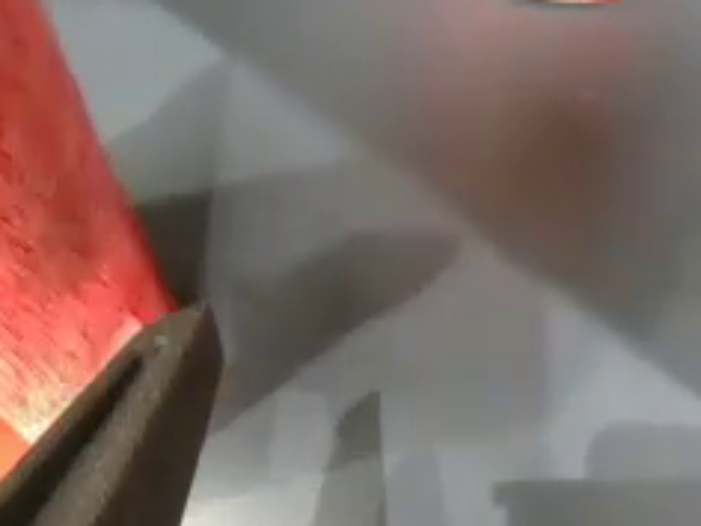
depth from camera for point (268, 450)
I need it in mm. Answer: Roughly 197 millimeters
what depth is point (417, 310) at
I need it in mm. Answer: Roughly 211 millimeters
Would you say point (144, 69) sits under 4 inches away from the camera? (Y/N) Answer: N
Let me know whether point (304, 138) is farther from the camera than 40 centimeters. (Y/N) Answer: N
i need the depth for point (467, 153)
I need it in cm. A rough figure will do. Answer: Roughly 23 centimeters
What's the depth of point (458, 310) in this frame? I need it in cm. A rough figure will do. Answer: Roughly 21 centimeters
